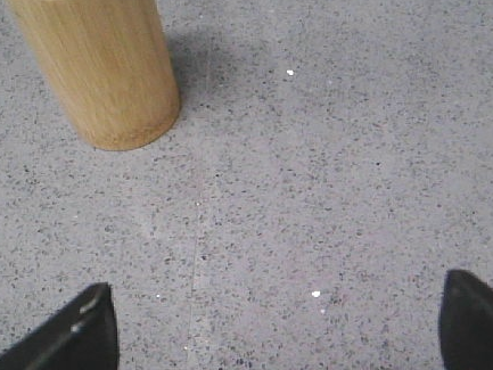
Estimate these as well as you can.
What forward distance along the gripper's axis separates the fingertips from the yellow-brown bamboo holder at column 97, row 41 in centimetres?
Estimated 21.5 cm.
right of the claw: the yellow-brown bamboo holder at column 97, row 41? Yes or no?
No.
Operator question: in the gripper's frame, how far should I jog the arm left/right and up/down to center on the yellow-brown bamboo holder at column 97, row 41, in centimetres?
Move 10.2 cm to the left and 2.6 cm up.
